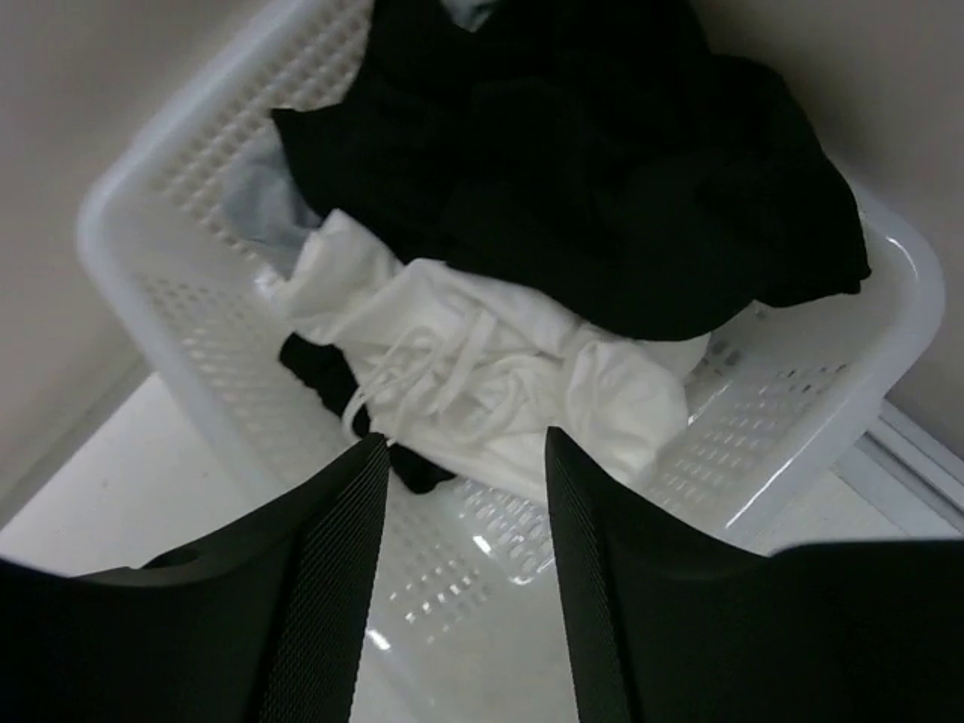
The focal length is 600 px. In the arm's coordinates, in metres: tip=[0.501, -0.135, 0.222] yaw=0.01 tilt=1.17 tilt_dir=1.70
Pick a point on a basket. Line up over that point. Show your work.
Basket: at (791, 383)
Where the gripper would land: (572, 493)
Gap right in the image ≈ 0.106 m
Gap up in the image ≈ 0.040 m
Image right, in the arm's axes = (cos(yaw), sin(yaw)) = (cos(0.01), sin(0.01)) = (1.000, 0.010)
Image up, in the arm's axes = (-sin(yaw), cos(yaw)) = (-0.010, 1.000)
Move = gap right * image right + gap up * image up = 0.106 * (1.000, 0.010) + 0.040 * (-0.010, 1.000) = (0.106, 0.041) m
New position = tip + move = (0.501, -0.135) + (0.106, 0.041) = (0.607, -0.094) m
Length of the move = sqrt(0.106^2 + 0.041^2) = 0.114 m
Already lined up (within 0.02 m)? 0.114 >= 0.02, so no
